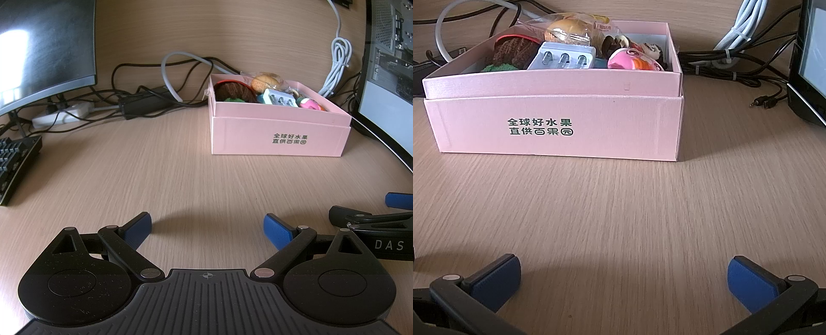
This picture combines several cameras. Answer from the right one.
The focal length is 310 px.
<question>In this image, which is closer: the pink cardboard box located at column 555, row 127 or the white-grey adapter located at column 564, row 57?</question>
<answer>pink cardboard box</answer>
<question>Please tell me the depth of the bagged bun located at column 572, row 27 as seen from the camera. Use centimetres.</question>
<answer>26.7</answer>
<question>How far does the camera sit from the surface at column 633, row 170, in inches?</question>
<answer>8.5</answer>
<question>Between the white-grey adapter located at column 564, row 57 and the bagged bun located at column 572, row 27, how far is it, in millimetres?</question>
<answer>43</answer>
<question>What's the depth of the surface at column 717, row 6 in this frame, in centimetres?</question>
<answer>34.5</answer>
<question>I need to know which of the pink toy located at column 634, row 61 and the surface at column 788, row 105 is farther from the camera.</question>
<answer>surface at column 788, row 105</answer>
